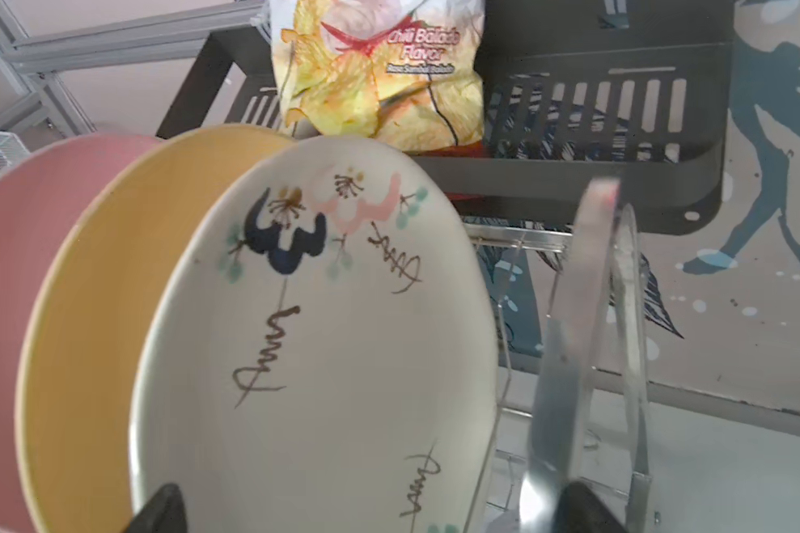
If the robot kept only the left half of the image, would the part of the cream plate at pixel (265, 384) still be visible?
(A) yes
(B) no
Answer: A
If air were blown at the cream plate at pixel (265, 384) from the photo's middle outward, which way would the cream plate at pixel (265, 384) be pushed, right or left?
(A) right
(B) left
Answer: B
